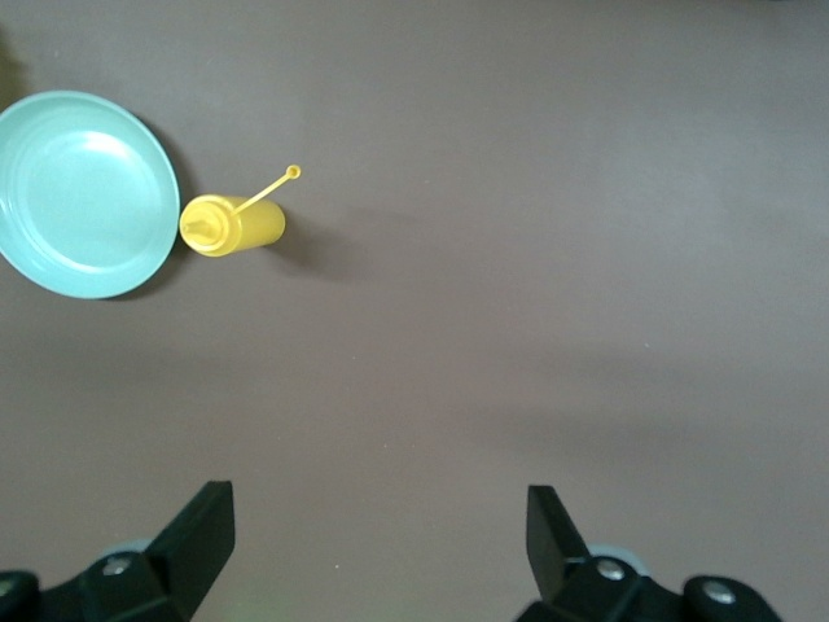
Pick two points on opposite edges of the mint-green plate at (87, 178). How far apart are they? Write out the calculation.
Real span ≈ 19.8 cm
Edges: (90, 95), (90, 297)
Span in pixels = 297 - 95 = 202 px
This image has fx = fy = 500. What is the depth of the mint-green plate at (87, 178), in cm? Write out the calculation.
Depth = focal length × real span / span in pixels = 500 × 19.8 / 202 = 49.0 cm
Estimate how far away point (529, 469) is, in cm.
58.3
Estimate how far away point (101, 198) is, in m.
0.510
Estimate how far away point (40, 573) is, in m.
0.602
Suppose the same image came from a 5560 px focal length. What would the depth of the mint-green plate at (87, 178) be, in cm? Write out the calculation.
Depth = focal length × real span / span in pixels = 5560 × 19.8 / 202 = 545.0 cm
